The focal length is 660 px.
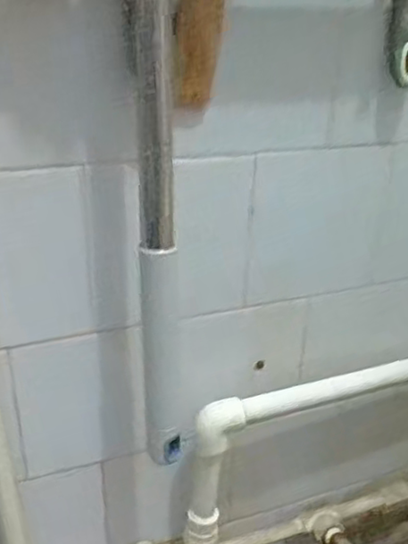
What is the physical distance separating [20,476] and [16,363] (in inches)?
4.73

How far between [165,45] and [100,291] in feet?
0.718

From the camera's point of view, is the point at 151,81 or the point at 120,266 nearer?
the point at 151,81

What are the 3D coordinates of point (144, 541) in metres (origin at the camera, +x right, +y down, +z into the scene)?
(-0.070, 0.314, 0.739)

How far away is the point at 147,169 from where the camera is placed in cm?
49.6

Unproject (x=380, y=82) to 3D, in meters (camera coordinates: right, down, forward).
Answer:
(0.158, -0.164, 0.614)

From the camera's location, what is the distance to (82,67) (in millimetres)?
514

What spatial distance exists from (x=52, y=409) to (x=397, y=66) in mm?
440

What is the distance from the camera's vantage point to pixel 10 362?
583 millimetres

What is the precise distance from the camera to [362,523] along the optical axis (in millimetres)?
877

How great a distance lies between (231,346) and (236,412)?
72 millimetres

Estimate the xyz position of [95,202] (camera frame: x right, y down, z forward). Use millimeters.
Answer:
(-87, -52, 561)

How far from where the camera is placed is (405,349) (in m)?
1.022

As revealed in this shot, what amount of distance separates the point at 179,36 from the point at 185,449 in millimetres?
387

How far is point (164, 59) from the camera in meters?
0.464

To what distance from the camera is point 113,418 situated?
644mm

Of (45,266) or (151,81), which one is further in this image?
(45,266)

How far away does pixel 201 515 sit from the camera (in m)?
0.692

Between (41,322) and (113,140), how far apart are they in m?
0.166

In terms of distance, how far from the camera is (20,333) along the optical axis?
1.892 feet
